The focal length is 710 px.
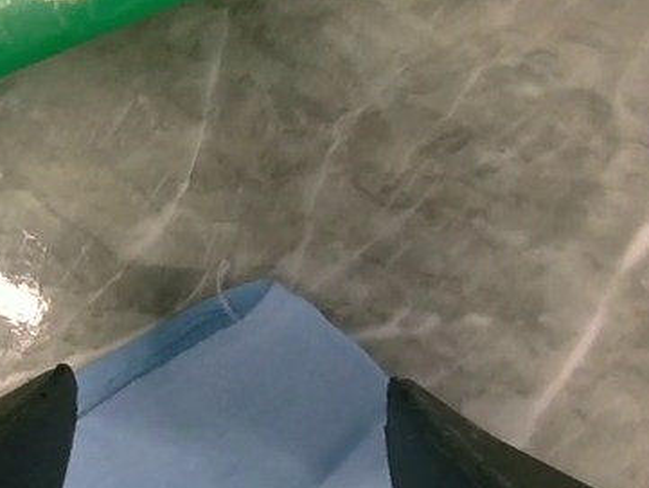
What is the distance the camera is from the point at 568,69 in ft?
0.612

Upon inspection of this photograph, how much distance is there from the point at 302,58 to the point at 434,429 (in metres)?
0.099

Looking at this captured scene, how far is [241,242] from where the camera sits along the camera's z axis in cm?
18.1

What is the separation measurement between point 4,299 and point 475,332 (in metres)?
0.127

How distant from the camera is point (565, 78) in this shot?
187 millimetres

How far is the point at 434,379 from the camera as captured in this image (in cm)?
20.1

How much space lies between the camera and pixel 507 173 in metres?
0.190

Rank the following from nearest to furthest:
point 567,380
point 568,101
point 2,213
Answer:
point 2,213 → point 568,101 → point 567,380

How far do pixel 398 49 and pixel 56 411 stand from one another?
115 millimetres

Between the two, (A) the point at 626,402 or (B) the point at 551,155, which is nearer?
(B) the point at 551,155

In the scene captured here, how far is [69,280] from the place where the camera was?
0.174m

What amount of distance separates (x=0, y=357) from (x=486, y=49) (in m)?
0.146

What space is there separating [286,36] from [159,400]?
0.325ft

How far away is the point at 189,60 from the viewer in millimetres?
168

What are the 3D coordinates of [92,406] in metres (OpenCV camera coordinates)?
(-0.063, 0.044, 0.183)

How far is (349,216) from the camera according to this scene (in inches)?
7.27

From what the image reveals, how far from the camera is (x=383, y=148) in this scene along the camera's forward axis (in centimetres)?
18.2

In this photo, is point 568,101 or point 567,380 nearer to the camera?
point 568,101

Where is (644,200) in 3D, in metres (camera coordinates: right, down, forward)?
(0.086, -0.011, 0.199)

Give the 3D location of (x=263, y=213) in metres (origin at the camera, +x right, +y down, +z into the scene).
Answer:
(-0.016, -0.008, 0.180)

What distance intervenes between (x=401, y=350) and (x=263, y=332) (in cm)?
3.9

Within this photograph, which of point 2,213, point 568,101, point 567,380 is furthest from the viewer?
point 567,380

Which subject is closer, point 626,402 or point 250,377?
point 250,377
